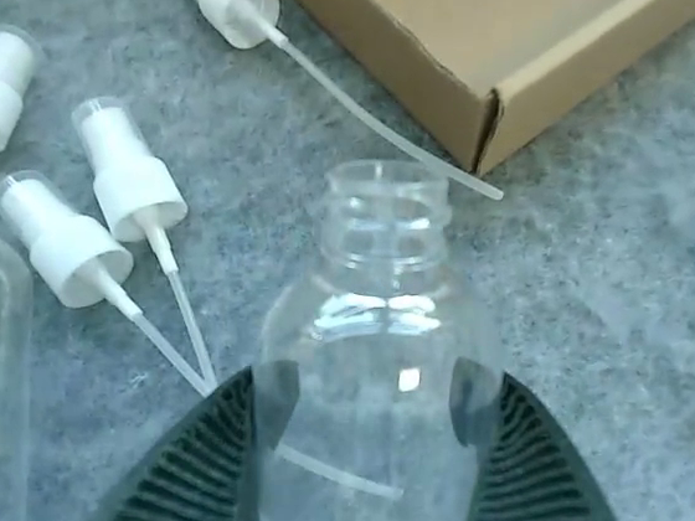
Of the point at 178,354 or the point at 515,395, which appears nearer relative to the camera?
the point at 515,395

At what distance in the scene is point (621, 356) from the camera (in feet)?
0.51

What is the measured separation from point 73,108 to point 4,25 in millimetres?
54

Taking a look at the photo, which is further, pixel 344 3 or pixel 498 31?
pixel 498 31

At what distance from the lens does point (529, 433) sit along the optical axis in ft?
0.33

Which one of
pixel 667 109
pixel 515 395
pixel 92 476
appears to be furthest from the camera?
pixel 667 109

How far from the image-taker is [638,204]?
0.17 m

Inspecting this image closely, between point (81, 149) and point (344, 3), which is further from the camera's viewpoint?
point (81, 149)

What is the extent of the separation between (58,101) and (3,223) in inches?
2.01

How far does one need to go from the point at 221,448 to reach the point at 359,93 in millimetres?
134

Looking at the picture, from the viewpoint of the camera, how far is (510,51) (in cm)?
19.3

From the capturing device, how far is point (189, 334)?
16.7 cm

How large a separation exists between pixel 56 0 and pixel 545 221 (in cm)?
20.1

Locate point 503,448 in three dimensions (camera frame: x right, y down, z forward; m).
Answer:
(0.028, 0.034, 0.101)

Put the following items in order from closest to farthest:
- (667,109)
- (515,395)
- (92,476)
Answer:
(515,395) < (92,476) < (667,109)

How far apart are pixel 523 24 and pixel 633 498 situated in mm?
155

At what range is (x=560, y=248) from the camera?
0.545 feet

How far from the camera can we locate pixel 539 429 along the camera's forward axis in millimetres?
100

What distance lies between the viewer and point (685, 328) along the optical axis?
155 millimetres

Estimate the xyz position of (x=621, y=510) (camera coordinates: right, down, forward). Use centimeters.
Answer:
(7.0, 6.4, 14.1)

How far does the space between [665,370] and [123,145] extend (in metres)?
0.17

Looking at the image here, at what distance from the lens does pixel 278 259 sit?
0.17 metres

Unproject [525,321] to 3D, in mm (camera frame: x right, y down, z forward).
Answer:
(51, 18, 159)
